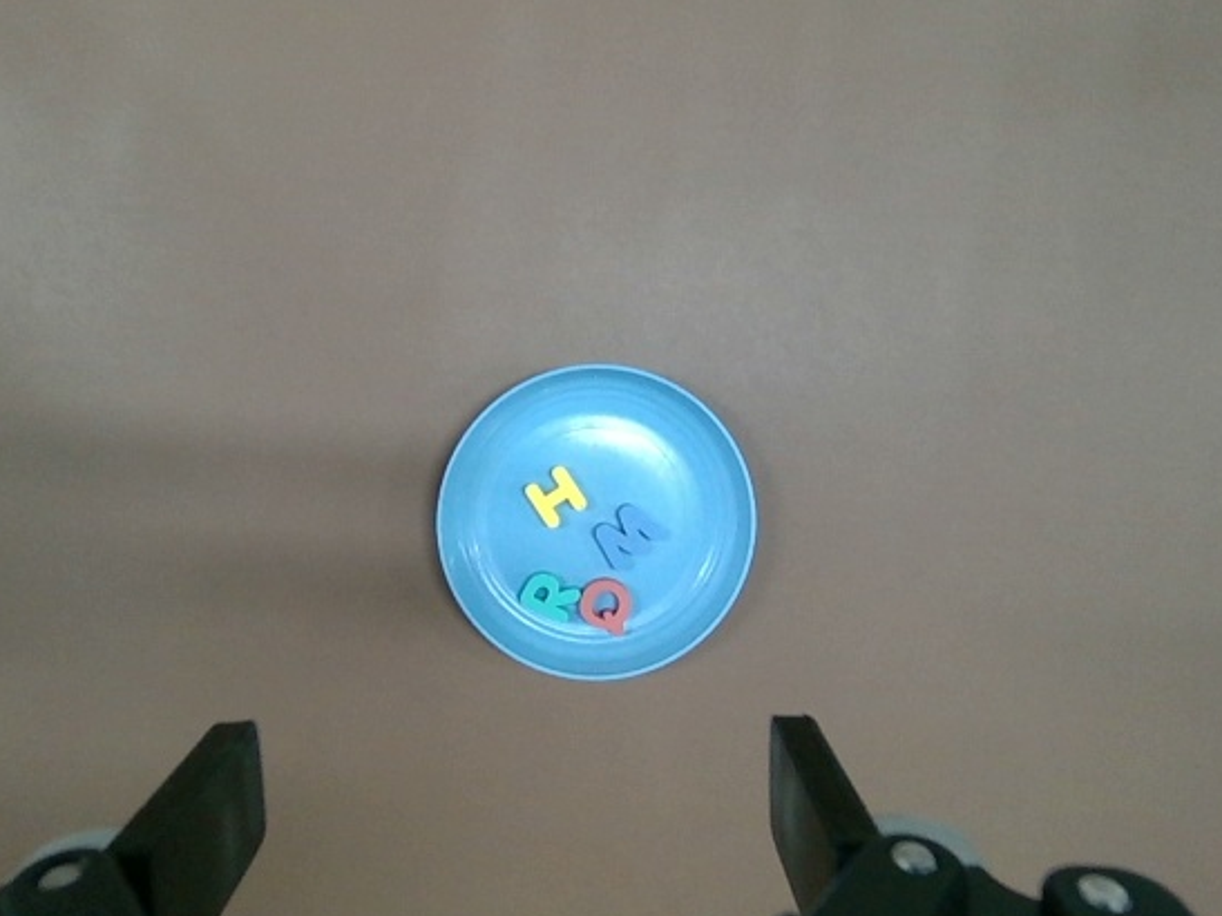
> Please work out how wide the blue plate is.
7.8 in.
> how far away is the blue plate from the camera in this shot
21.7 in.
